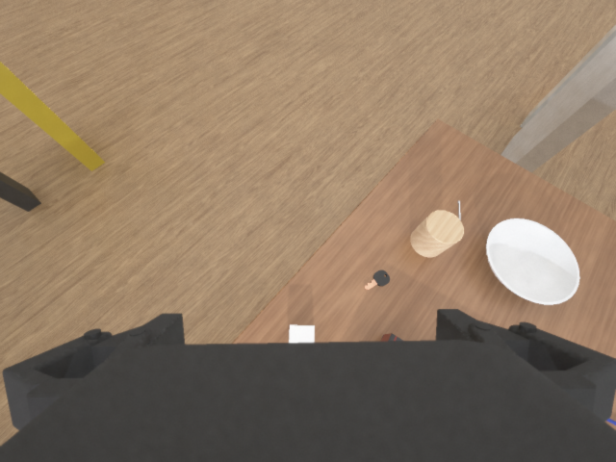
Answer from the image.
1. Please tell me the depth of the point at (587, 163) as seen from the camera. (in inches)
64.8 in
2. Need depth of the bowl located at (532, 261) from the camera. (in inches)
15.4 in
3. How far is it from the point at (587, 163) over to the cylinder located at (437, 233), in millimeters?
2096 mm
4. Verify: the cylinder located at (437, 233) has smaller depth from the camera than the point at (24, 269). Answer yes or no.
yes
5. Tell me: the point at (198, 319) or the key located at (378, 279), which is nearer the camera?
the key located at (378, 279)
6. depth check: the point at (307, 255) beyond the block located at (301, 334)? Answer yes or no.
yes
